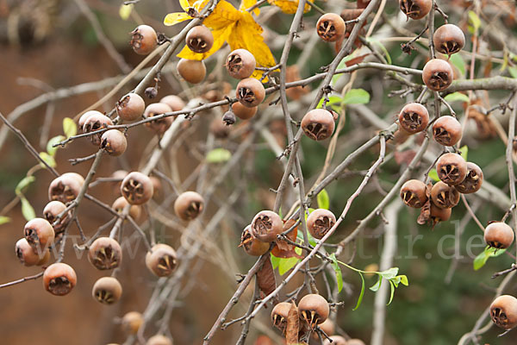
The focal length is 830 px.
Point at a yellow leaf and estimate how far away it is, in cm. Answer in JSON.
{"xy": [214, 47], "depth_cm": 78.4}
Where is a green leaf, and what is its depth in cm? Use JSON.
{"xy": [337, 272], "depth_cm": 72.3}
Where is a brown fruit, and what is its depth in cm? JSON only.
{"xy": [318, 124], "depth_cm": 67.7}
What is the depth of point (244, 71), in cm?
69.5
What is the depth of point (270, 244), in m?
0.699
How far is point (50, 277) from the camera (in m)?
0.754
